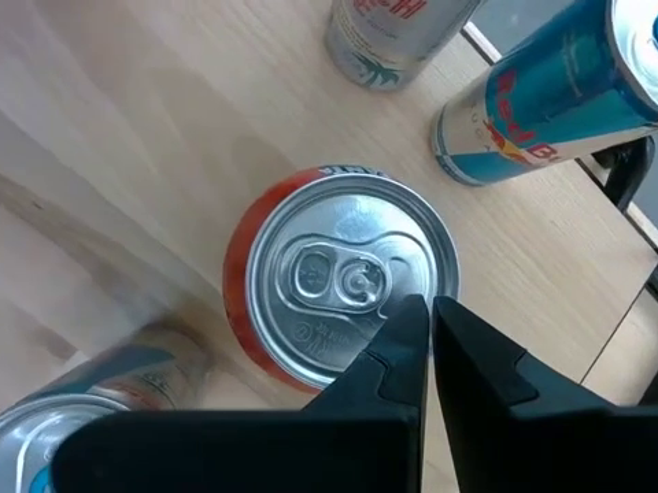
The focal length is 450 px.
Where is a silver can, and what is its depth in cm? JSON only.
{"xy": [342, 245], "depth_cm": 12.4}
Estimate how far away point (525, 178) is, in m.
0.267
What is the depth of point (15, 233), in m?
0.227
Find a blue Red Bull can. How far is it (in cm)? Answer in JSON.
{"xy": [625, 69], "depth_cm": 12.3}
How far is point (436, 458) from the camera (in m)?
0.291
